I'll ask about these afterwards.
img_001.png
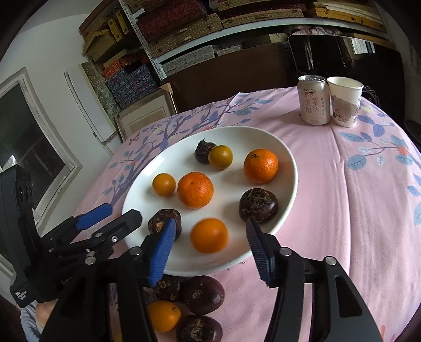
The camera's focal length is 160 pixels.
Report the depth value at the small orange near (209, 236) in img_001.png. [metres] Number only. 0.147
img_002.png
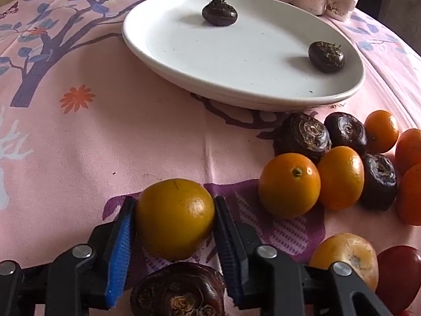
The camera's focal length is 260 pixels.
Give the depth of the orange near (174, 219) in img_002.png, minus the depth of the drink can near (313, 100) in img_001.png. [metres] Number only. -0.121
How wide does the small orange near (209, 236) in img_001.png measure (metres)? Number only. 0.038
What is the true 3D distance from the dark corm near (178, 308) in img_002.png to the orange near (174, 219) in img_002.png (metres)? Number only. 0.040
